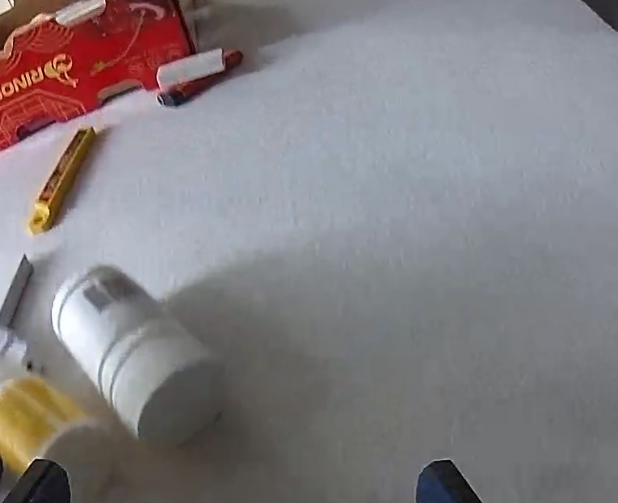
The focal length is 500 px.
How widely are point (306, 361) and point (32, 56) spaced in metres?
0.314

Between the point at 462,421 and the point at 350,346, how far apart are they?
0.168 ft

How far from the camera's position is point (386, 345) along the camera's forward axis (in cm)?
18.4

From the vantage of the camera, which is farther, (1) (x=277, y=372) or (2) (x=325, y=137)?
(2) (x=325, y=137)

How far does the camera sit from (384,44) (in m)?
0.355

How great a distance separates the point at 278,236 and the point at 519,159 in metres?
0.134

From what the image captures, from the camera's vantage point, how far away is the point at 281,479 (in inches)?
6.03

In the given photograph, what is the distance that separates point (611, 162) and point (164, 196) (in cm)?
25.0

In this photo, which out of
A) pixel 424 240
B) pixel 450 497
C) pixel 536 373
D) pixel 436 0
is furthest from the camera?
pixel 436 0

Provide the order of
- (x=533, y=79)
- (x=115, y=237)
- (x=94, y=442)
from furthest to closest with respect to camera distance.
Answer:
(x=533, y=79)
(x=115, y=237)
(x=94, y=442)

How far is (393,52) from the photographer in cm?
34.5

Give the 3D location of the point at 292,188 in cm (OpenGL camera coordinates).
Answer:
(-0.8, 3.2, -25.4)

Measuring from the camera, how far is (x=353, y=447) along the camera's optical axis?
15.8 centimetres

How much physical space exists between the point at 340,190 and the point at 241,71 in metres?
0.168

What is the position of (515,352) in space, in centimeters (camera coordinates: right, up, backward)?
(7.8, -3.5, -17.3)

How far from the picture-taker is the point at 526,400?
0.160 metres

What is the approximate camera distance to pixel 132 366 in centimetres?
14.7

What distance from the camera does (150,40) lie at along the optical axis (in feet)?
1.117

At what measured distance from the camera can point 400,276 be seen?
0.205 meters

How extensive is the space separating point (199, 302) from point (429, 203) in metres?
0.116

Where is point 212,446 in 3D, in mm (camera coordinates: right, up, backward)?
(-33, -69, -164)

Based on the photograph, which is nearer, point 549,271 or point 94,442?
point 94,442
